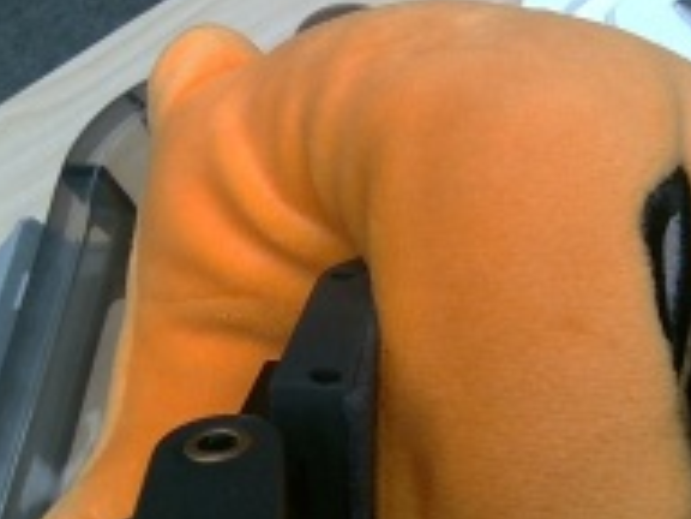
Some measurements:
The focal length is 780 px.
Which of these is closer to the viewer: the surface at (x=1, y=12) or the surface at (x=30, y=391)? Answer: The surface at (x=30, y=391)
How far from the camera would you say the surface at (x=66, y=380) is? No need to be exact. Say it as you would aloud. Answer: One hundred eighty-six millimetres
The surface at (x=98, y=30) and the surface at (x=314, y=12): which of them is farther from the lens? Answer: The surface at (x=98, y=30)
Estimate the camera's range to the surface at (x=48, y=163). No need to be exact. Say it as you would aloud. Answer: Three hundred sixty-two millimetres
What depth does the camera see the surface at (x=23, y=117) at? No need to be exact. Say it as you would aloud. Answer: Three hundred seventy-eight millimetres
